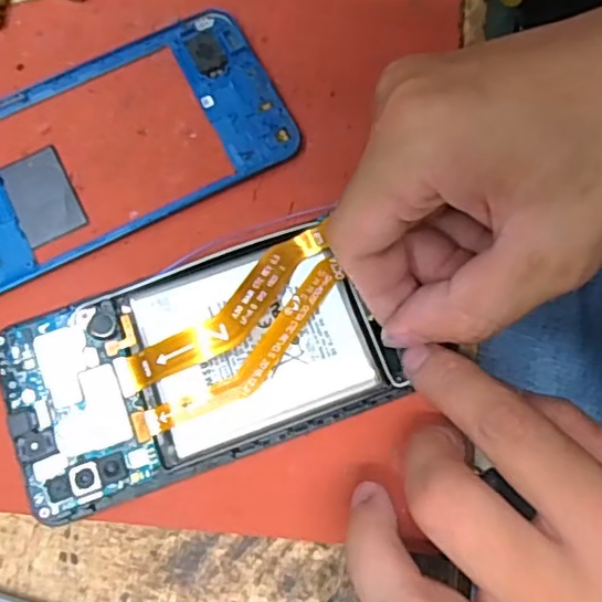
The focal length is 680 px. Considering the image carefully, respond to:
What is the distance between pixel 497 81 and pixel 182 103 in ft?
0.44

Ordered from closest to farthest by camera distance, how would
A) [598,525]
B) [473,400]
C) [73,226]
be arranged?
[598,525] → [473,400] → [73,226]

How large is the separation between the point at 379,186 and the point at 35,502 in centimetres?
15.2

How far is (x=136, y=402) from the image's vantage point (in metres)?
0.23

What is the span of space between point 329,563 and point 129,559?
68 millimetres

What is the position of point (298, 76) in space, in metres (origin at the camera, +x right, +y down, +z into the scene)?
(-0.001, -0.091, 0.274)

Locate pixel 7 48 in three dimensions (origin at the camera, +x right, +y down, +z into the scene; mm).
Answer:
(-120, -103, 273)

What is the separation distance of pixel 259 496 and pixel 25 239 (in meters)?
0.13

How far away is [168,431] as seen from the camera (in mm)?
233

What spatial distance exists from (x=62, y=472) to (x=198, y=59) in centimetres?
16.5

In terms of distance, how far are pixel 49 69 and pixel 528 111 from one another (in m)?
0.19

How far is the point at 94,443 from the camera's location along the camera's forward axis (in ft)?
0.76

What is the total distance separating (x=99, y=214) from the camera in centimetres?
25.8

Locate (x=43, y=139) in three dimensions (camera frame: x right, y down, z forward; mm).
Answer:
(-101, -64, 265)

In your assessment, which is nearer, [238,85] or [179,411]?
[179,411]

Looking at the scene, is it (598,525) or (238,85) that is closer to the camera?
(598,525)

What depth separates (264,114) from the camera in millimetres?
268

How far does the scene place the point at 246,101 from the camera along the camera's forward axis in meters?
0.27

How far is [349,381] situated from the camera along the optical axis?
0.24 meters

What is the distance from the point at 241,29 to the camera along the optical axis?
278 millimetres

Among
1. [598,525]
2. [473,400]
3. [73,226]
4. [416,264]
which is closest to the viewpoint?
[598,525]

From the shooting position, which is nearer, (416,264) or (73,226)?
(416,264)

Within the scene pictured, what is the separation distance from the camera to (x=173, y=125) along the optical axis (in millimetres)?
267
